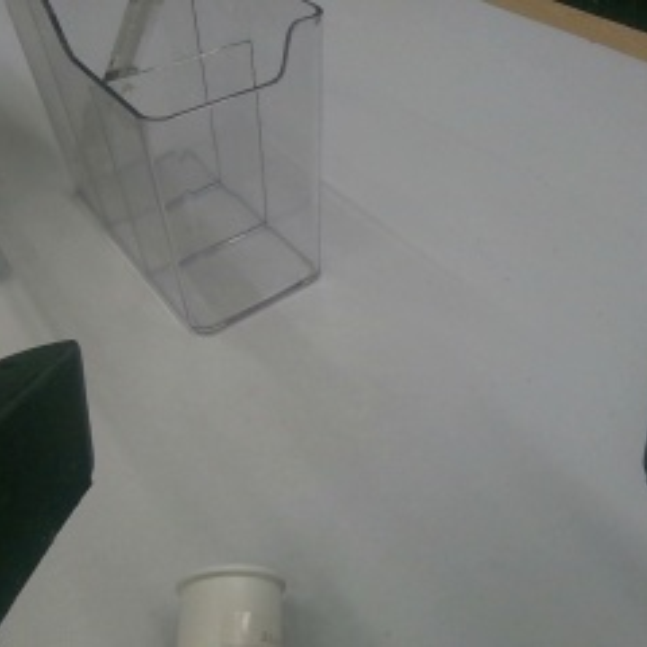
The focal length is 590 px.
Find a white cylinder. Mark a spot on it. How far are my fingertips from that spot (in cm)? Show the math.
Where the fingertips would meet: pixel (350, 357), depth ~ 11.2 cm
White cylinder: pixel (230, 594), depth ~ 13.3 cm
Forward = object depth - fingertip depth = 13.3 - 11.2 = 2.1 cm
Right of the fingertips ~ -2.6 cm
Down from the fingertips ~ 5.5 cm
Total distance = sqrt(forward**2 + right**2 + down**2) = sqrt(2.1**2 + (-2.6)**2 + 5.5**2) = 6.4 cm
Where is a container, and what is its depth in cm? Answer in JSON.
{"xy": [179, 79], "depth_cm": 19.6}
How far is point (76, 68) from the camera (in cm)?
17.8
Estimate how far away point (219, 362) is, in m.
0.210
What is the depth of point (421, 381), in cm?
20.4
